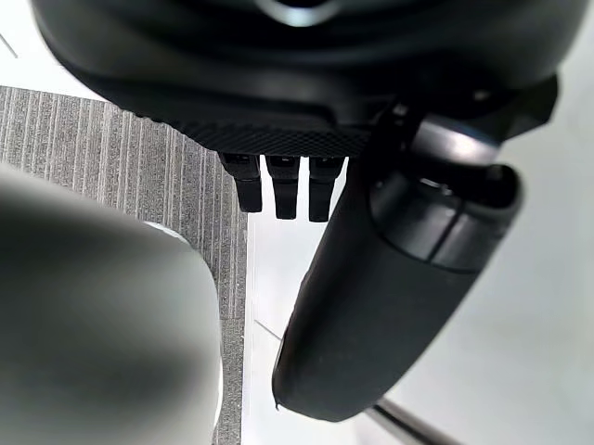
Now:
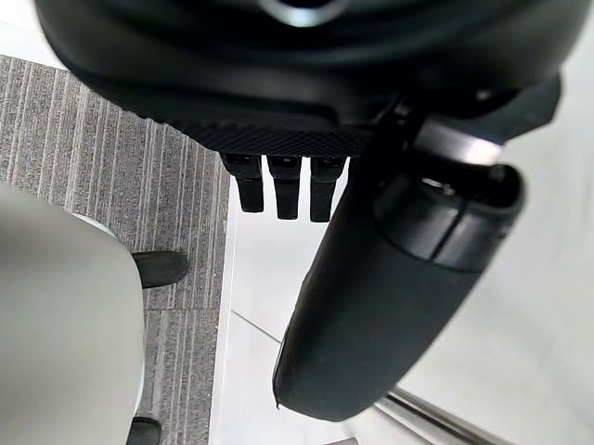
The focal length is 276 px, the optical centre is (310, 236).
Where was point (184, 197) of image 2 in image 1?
[204, 210]
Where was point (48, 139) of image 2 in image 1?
[77, 165]
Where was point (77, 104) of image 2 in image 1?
[101, 129]
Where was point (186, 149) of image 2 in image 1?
[204, 164]
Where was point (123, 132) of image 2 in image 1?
[145, 152]
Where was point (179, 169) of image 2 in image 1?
[199, 183]
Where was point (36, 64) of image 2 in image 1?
[62, 96]
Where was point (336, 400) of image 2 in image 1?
on the gripper
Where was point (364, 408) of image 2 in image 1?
on the gripper
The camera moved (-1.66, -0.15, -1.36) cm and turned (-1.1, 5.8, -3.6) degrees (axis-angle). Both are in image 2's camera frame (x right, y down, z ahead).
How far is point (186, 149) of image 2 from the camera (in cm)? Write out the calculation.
In image 1: (204, 164)
Lens distortion: small
Without the rotation = (204, 164) rotated by (1.1, -5.8, 3.6) degrees = (175, 147)
Shift in x = 175 − 186 = -11 px
Pixels from centre = 175 − 310 = -135 px
Depth = (focal length × move right − pixels from centre × move ahead) ÷ shift = (276 × (-1.66) − (-135) × (-1.36)) ÷ (-11) = (-458.16 − 183.6) ÷ (-11) = -641.76 ÷ (-11) = 58.3 cm
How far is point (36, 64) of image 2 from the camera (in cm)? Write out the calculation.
In image 1: (62, 96)
Lens distortion: too large to triangulate
Depth ≈ 48.9 cm
